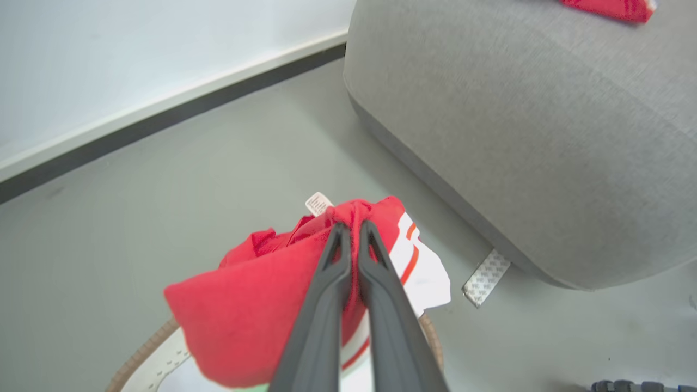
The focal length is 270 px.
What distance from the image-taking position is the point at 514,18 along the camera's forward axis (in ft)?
0.909

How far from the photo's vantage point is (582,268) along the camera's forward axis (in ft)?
1.102

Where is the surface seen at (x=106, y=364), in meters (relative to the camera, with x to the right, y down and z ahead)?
(-0.333, 0.212, 0.340)

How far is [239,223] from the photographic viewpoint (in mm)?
465

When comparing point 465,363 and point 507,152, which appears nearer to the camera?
point 507,152

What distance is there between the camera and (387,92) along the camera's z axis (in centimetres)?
42.3

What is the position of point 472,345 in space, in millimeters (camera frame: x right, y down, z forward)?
(197, 221, 421)

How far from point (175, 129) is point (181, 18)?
0.210 meters

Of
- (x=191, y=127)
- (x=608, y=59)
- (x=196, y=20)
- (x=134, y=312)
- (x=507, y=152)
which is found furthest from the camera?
(x=191, y=127)

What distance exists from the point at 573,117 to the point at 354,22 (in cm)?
34.1

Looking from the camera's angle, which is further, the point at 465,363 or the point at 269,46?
the point at 269,46

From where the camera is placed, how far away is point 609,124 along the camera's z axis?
0.251 m

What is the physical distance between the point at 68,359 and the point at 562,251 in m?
0.684

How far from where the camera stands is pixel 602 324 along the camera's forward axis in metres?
0.463

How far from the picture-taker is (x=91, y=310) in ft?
1.207

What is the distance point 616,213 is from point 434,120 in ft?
0.777

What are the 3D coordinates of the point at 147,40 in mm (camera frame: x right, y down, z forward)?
(-329, -276, 410)

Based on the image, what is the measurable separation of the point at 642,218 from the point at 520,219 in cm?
12.3

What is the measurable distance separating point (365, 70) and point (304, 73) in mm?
305

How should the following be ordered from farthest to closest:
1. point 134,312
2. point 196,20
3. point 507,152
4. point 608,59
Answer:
point 196,20 > point 134,312 > point 507,152 > point 608,59

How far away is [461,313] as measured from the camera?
0.443 metres

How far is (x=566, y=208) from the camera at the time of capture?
0.307m

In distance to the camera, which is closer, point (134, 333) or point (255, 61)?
point (134, 333)
